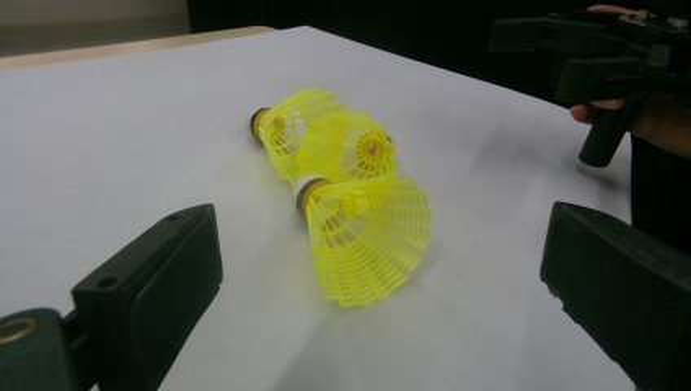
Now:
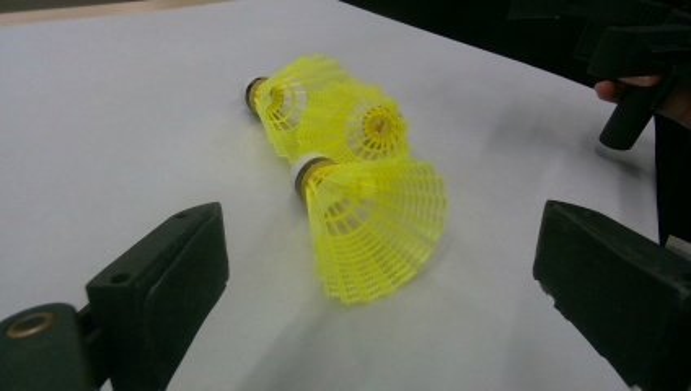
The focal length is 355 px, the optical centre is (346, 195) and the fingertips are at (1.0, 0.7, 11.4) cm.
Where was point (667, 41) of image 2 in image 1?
[620, 70]
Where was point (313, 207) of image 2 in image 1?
[312, 222]
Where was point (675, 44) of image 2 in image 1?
[628, 73]
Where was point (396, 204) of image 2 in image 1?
[387, 218]
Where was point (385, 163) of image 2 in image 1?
[375, 181]
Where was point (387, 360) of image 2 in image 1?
[381, 357]
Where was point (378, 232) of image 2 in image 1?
[372, 244]
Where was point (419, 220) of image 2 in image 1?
[408, 232]
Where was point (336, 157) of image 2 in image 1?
[333, 178]
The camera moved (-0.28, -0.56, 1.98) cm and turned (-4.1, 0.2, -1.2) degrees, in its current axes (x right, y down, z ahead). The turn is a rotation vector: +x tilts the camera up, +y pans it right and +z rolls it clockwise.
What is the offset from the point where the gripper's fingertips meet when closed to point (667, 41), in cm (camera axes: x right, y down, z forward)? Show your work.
In image 1: (620, 70)
Lens distortion: small
Corrected for the turn = (620, 70) rotated by (4.1, -0.2, 1.2) degrees = (629, 47)
Disparity in x = 629 - 667 = -38 px
Pixels from centre = 629 - 346 = 283 px
Depth = (focal length * move right - pixels from centre * move ahead) / disparity = (355 * (-0.28) - 283 * 1.98) / (-38) = (-99.4 - 560.34) / (-38) = -659.74 / (-38) = 17.4 cm
Right of the camera: about 15.9 cm
Down from the camera: about -7.6 cm
Offset = (right, down, depth) - fingertips = (15.9, -7.6, 17.4) - (1.0, 0.7, 11.4) = (14.9, -8.3, 6.0) cm
Between the fingers? no
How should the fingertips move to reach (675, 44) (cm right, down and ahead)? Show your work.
In image 1: (628, 73)
Lens distortion: small
Corrected for the turn = (628, 73) rotated by (4.1, -0.2, 1.2) degrees = (636, 50)
Disparity in x = 636 - 675 = -39 px
Pixels from centre = 636 - 346 = 290 px
Depth = (focal length * move right - pixels from centre * move ahead) / disparity = (355 * (-0.28) - 290 * 1.98) / (-39) = (-99.4 - 574.2) / (-39) = -673.6 / (-39) = 17.3 cm
Right of the camera: about 16.2 cm
Down from the camera: about -7.4 cm
Offset = (right, down, depth) - fingertips = (16.2, -7.4, 17.3) - (1.0, 0.7, 11.4) = (15.2, -8.1, 5.9) cm
Between the fingers? no
